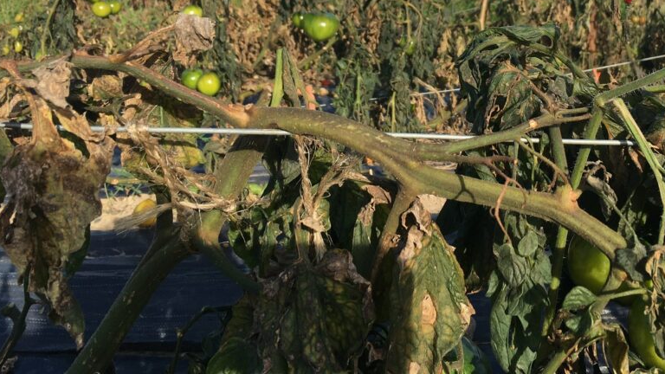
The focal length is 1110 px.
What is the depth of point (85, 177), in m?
0.938
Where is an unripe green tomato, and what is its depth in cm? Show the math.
Pixel: (587, 265)
Edge pixels: (573, 236), (601, 289)
Apparent span = √((601 − 573)² + (289 − 236)²) = 60 px
Actual span ≈ 5.2 cm
Depth = focal length × actual span ÷ apparent span = 1110 × 5.2 ÷ 60 = 96.2 cm
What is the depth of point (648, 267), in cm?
91.1
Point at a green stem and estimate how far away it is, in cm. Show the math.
Pixel: (649, 161)
Edge pixels: (619, 99), (663, 245)
Apparent span = √((663 − 619)² + (245 − 99)²) = 152 px
Actual span ≈ 13.0 cm
Depth = focal length × actual span ÷ apparent span = 1110 × 13.0 ÷ 152 = 94.9 cm
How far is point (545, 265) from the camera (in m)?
0.982
